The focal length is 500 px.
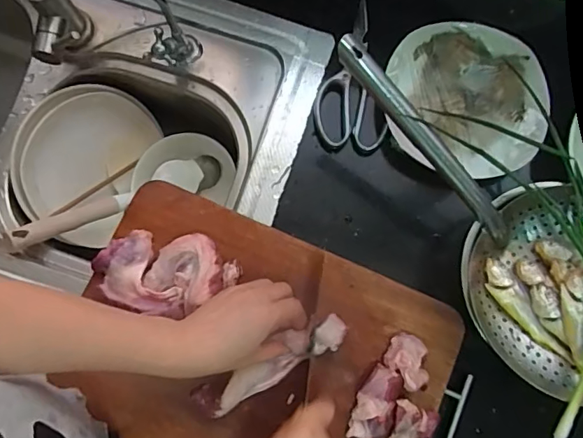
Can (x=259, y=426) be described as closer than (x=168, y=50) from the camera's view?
Yes

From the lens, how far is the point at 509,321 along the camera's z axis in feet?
1.656

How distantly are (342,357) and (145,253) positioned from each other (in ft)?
0.783

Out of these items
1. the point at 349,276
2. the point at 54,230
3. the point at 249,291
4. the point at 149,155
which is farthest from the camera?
the point at 149,155

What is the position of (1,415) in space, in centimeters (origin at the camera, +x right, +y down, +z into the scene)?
(-19.2, 13.0, 33.0)

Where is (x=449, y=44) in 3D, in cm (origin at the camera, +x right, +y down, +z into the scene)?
(19.0, -21.1, 60.0)

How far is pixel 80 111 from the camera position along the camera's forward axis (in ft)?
2.168

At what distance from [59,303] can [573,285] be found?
0.456 meters

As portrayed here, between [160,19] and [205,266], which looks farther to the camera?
[160,19]

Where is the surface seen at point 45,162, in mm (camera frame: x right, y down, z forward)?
(-321, -74, 650)

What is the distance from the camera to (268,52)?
642 millimetres

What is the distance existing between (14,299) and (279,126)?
36.4cm

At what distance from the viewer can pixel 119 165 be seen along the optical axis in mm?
709

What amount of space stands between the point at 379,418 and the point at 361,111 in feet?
1.130

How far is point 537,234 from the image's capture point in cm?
53.1

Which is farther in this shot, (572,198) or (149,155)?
(149,155)

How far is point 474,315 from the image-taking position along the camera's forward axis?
1.656ft

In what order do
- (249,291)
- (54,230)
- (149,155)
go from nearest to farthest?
(249,291) < (54,230) < (149,155)

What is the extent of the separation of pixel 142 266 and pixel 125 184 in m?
0.223

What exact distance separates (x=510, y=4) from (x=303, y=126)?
27.7 cm

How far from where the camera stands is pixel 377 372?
51.3cm

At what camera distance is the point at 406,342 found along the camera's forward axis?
52.2cm

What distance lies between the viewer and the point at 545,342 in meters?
0.496
